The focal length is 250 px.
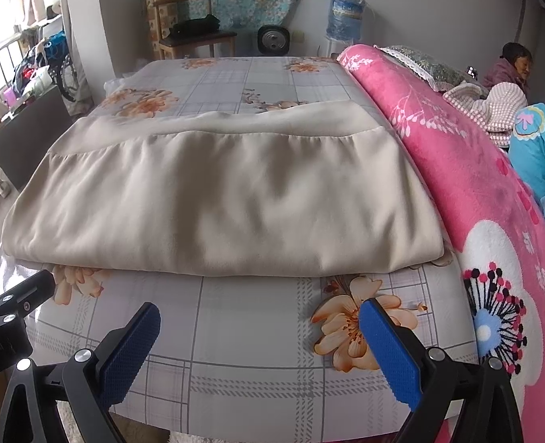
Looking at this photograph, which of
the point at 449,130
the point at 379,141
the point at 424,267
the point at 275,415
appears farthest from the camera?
the point at 449,130

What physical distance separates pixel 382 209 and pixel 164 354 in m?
0.225

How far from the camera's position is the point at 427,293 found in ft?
0.599

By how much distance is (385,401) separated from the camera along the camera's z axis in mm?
139

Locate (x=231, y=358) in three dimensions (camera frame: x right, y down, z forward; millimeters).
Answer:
(-29, 102, 161)

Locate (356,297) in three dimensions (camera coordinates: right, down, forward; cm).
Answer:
(7.2, 6.4, 19.5)

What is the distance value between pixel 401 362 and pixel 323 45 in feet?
6.836

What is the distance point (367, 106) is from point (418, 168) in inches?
5.94

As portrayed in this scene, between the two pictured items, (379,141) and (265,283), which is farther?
(379,141)

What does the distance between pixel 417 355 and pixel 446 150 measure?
0.360 metres

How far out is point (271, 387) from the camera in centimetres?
14.9

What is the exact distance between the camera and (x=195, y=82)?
45.4 centimetres

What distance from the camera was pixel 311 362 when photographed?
0.162 meters

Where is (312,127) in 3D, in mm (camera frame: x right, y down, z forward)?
(48, -112, 276)

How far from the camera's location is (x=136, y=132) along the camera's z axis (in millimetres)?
250

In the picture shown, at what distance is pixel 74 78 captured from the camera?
49.69 inches

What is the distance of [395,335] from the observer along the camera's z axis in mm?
75

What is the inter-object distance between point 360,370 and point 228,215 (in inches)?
6.57

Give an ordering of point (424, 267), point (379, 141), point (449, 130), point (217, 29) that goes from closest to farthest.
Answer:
point (424, 267) < point (379, 141) < point (449, 130) < point (217, 29)

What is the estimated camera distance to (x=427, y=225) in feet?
0.656

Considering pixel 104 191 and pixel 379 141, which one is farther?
pixel 379 141

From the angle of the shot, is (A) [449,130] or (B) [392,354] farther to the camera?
(A) [449,130]

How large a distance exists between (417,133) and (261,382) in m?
0.411
